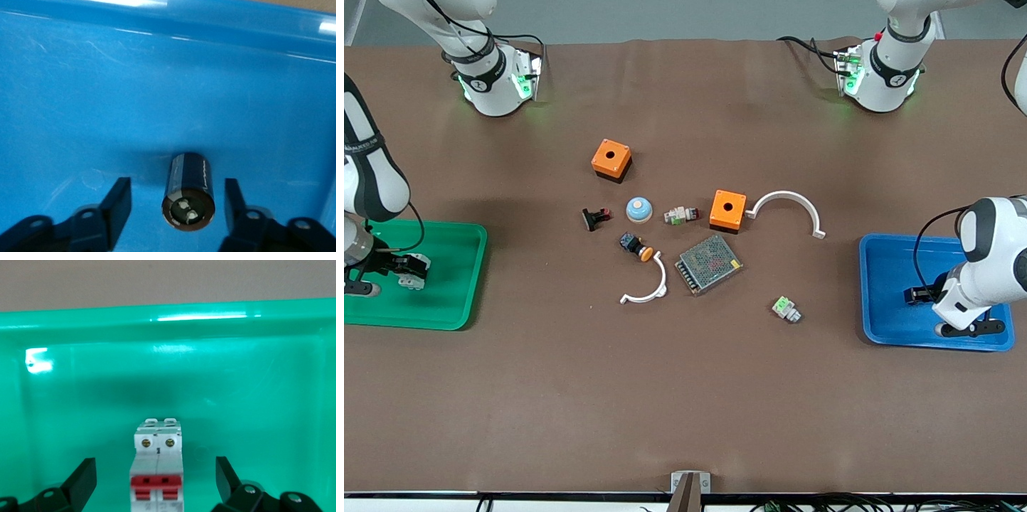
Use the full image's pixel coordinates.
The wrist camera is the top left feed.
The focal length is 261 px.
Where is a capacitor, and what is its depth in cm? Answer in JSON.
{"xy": [189, 191], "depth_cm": 14.0}
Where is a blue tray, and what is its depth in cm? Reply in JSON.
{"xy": [178, 12], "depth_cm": 12.9}
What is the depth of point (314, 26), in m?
0.129
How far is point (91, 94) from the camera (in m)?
0.170
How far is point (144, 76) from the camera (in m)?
0.166
